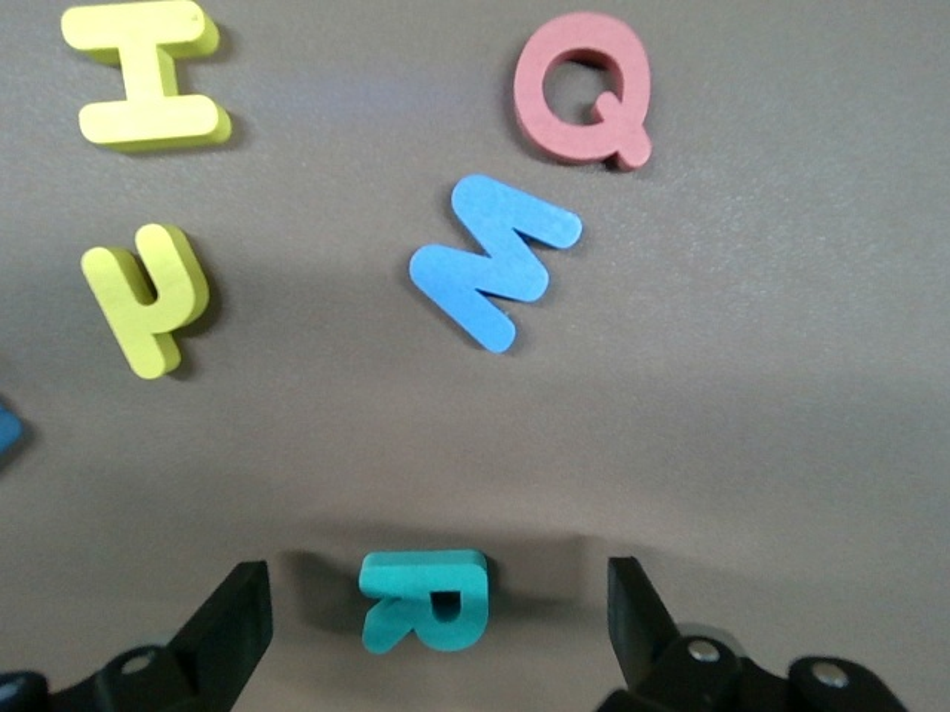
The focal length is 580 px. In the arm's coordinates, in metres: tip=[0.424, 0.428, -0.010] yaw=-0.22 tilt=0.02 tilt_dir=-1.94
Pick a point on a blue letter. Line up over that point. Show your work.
Blue letter: pixel (502, 215)
Where the gripper would land: (440, 567)
Offset right in the picture ≈ 0.017 m
Offset up in the picture ≈ 0.096 m
Picture right, in the arm's axes = (cos(yaw), sin(yaw)) = (cos(-0.22), sin(-0.22)) = (0.976, -0.218)
Picture up, in the arm's axes = (-sin(yaw), cos(yaw)) = (0.218, 0.976)
Move = offset right × picture right + offset up × picture up = 0.017 × (0.976, -0.218) + 0.096 × (0.218, 0.976) = (0.038, 0.090) m
Goal = tip + move = (0.424, 0.428) + (0.038, 0.090) = (0.462, 0.518) m
Distance to move = √(0.038² + 0.090²) = 0.098 m
Already lined up (within 0.02 m)? 0.098 ≥ 0.02, so no
